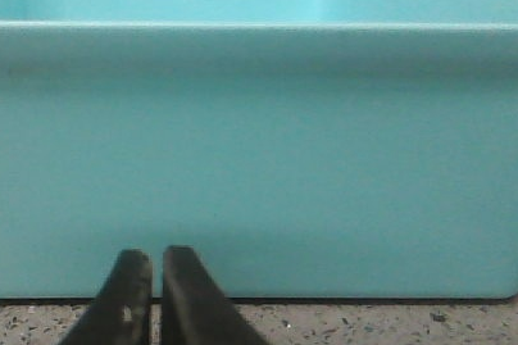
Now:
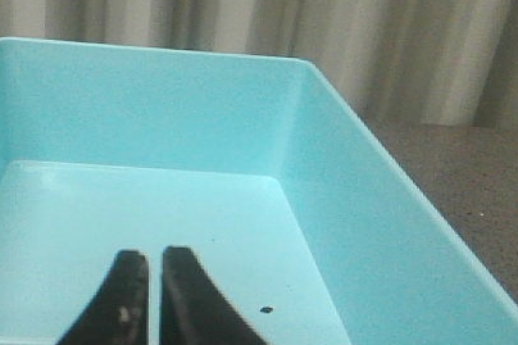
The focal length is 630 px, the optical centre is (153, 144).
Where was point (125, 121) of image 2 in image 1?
out of view
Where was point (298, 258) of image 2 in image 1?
hidden
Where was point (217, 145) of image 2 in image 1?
[247, 1]
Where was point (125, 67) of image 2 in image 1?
out of view
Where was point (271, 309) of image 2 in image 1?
hidden
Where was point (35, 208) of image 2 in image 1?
hidden
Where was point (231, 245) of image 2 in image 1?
hidden
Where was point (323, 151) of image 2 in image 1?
out of view
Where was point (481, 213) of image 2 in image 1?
out of view
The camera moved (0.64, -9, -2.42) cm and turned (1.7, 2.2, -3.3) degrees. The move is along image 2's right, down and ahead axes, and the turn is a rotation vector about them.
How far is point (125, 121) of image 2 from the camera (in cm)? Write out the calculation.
Match in image 1: out of view, so can't triangulate
Depth by eye ≈ 49.4 cm
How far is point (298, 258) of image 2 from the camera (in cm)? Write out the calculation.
Match in image 1: hidden, so can't triangulate
Depth by eye ≈ 42.0 cm
